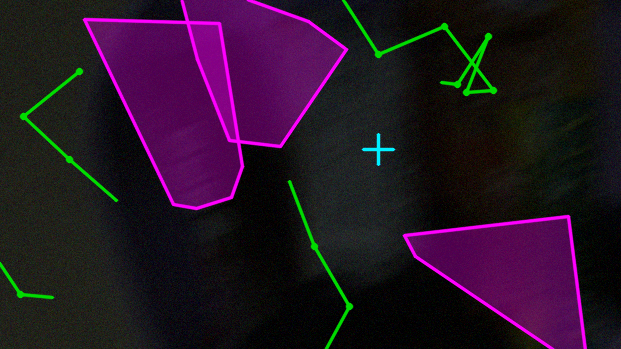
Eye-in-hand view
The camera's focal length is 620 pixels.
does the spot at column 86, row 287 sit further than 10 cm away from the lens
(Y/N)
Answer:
Y.
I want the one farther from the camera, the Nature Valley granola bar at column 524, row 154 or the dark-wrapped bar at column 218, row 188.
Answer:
dark-wrapped bar
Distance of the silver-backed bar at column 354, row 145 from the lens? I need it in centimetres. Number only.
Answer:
17.1
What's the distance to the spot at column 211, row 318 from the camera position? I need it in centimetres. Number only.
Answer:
22.3
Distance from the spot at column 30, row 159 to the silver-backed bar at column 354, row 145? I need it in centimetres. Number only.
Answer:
12.5
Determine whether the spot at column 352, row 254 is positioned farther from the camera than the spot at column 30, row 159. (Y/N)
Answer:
N.
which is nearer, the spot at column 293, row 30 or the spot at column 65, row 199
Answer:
spot at column 293, row 30
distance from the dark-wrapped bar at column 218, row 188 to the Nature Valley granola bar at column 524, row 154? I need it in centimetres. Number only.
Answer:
8.8
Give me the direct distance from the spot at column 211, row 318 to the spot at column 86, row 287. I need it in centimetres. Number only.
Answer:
5.6
